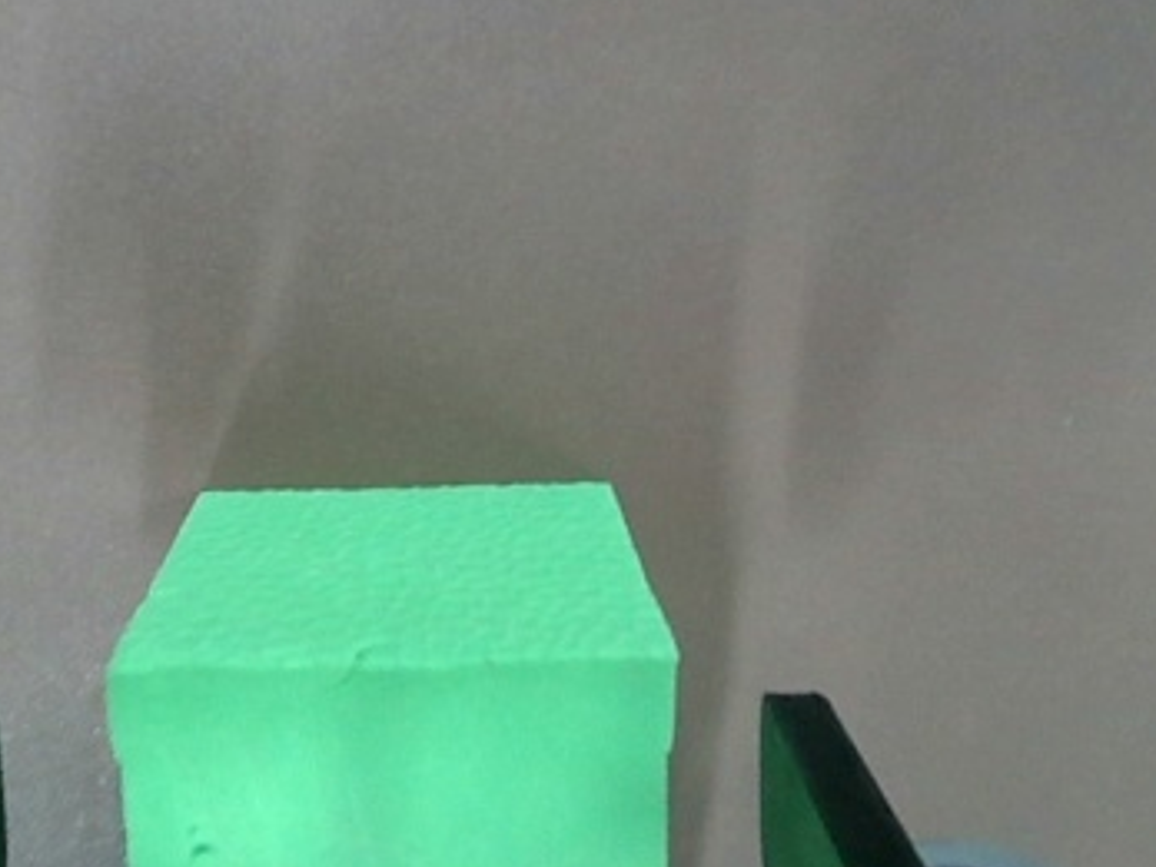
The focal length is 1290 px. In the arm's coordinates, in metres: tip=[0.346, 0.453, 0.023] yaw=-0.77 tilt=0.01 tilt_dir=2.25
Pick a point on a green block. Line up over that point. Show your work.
Green block: pixel (386, 702)
Spot straight below the gripper: (381, 718)
Gap right in the image ~ 0.003 m
Gap up in the image ~ 0.017 m
Image right, in the arm's axes = (cos(yaw), sin(yaw)) = (cos(-0.77), sin(-0.77)) = (0.718, -0.696)
Image up, in the arm's axes = (-sin(yaw), cos(yaw)) = (0.696, 0.718)
Move = gap right * image right + gap up * image up = 0.003 * (0.718, -0.696) + 0.017 * (0.696, 0.718) = (0.014, 0.010) m
New position = tip + move = (0.346, 0.453) + (0.014, 0.010) = (0.360, 0.463) m
Distance to move = sqrt(0.014**2 + 0.010**2) = 0.017 m
Lined up to begin with (within 0.02 m)? 0.017 < 0.02, so yes
